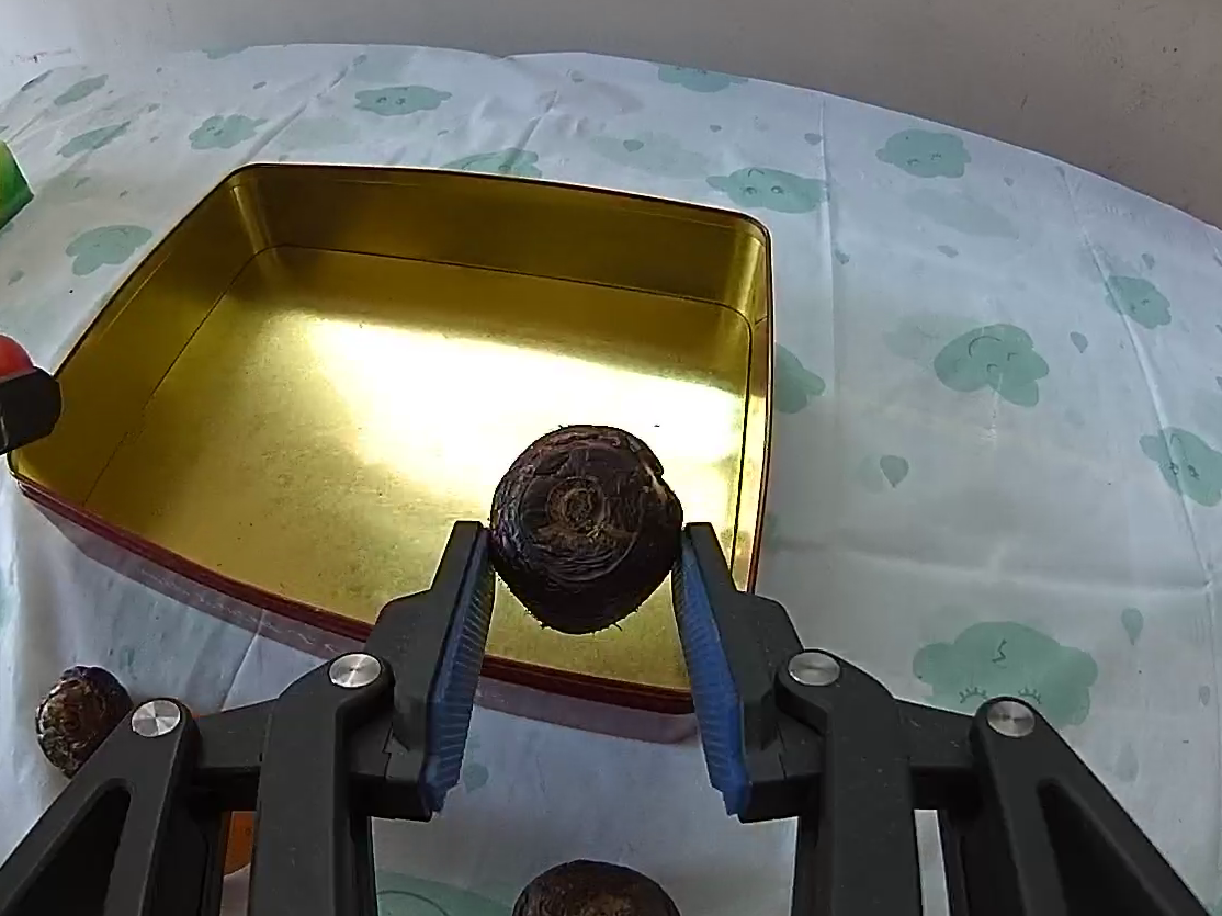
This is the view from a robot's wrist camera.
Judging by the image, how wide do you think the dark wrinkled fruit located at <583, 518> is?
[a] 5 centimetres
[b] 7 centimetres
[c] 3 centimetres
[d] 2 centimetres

[c] 3 centimetres

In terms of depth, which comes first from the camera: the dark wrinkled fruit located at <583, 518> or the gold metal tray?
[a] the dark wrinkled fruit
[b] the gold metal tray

[a] the dark wrinkled fruit

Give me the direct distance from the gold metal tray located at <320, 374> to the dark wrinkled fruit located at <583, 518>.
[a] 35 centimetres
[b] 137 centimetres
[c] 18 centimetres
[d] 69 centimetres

[c] 18 centimetres

